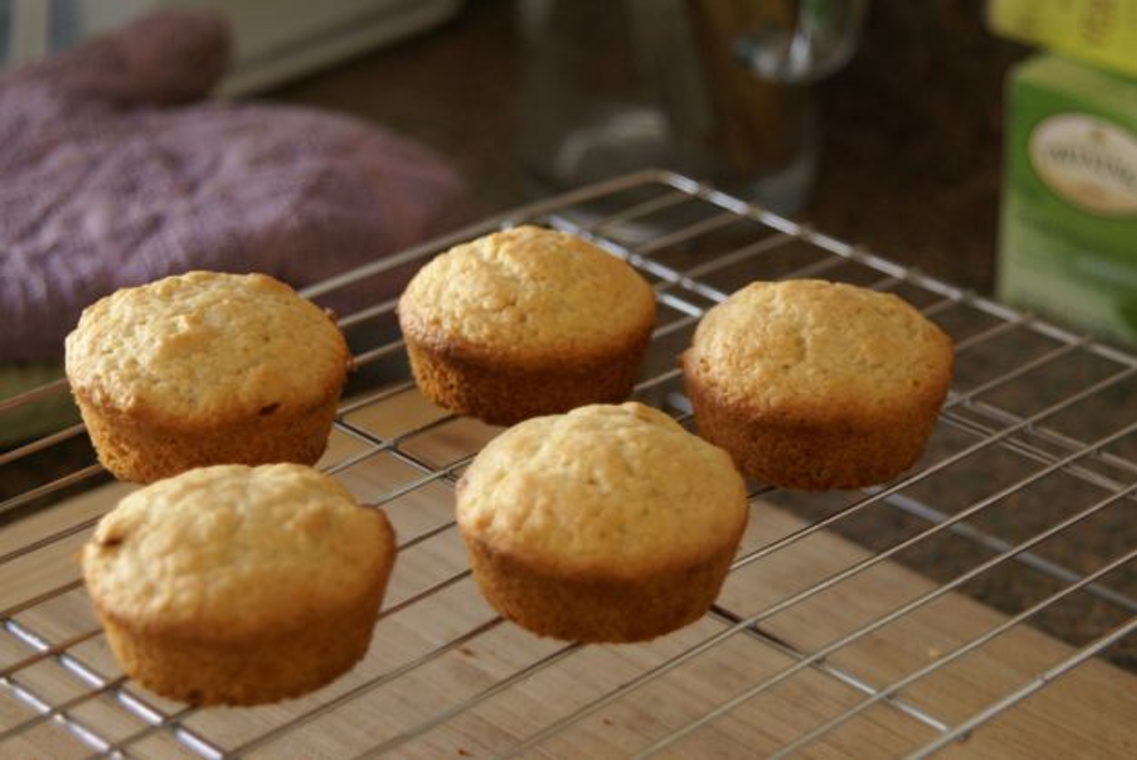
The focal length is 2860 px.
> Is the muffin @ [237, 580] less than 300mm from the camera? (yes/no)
no
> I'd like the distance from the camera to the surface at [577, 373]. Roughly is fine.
781mm
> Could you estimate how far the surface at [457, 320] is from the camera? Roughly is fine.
782mm
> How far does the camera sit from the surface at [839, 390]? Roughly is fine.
752mm
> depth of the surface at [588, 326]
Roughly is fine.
780mm
